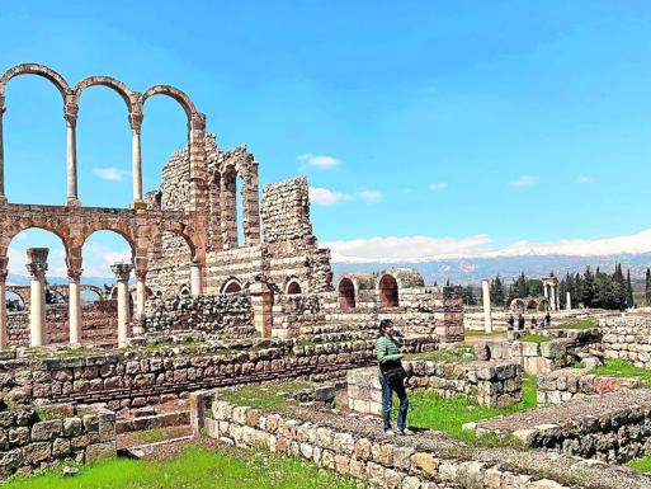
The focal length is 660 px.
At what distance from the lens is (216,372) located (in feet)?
46.7

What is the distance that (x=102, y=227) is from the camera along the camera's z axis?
25.9m

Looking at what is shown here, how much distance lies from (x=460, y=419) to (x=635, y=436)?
2.54m

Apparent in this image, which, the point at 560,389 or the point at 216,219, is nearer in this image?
the point at 560,389

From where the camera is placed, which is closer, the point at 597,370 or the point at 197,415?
the point at 197,415

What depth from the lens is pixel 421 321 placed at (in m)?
22.0

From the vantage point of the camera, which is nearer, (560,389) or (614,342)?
(560,389)

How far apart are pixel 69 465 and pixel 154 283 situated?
1297 inches

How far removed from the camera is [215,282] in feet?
112

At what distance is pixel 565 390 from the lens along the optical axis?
11.2 meters

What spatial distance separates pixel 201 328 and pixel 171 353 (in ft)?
27.5

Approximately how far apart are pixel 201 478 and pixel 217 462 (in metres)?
0.67

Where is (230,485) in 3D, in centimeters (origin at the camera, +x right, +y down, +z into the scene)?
(-103, 262, 712)

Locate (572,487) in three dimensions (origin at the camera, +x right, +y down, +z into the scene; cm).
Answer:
(192, 188, 509)

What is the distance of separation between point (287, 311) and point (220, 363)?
8528mm

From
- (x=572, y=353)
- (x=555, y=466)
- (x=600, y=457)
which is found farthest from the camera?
(x=572, y=353)

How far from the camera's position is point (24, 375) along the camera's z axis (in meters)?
12.0

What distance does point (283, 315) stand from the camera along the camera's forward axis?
22.3 meters

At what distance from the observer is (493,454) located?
20.3 feet

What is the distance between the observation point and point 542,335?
58.9 feet

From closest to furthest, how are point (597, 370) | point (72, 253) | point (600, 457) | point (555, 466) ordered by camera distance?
point (555, 466) → point (600, 457) → point (597, 370) → point (72, 253)

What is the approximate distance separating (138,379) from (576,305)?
6466 cm

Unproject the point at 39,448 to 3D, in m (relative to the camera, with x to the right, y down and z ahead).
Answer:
(-3.44, 2.46, 7.91)
